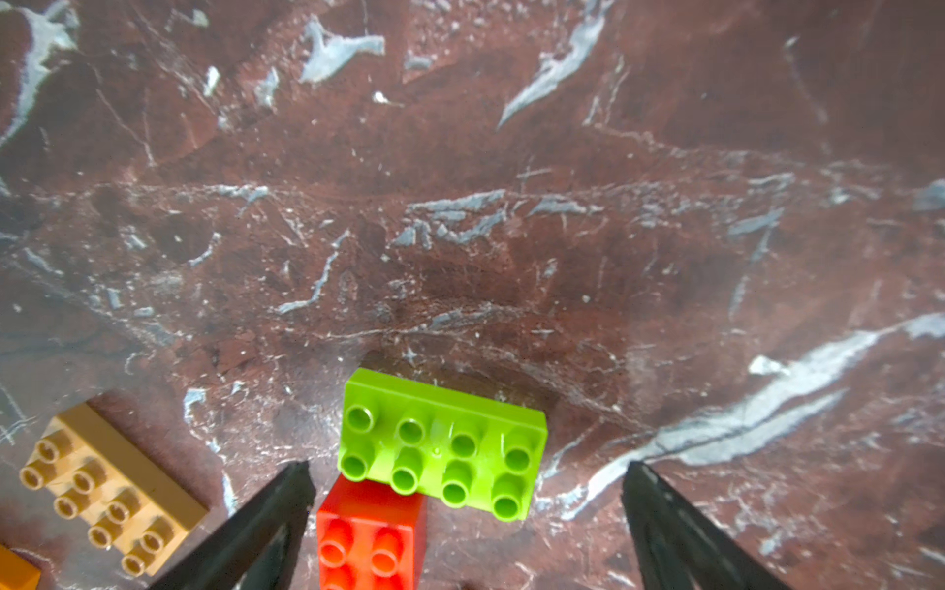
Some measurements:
the lime green square brick at (451, 445) width, estimated (cm): 3.1
nearest pick (the tan oblong studded plastic brick at (106, 484), the lime green square brick at (451, 445)): lime green square brick
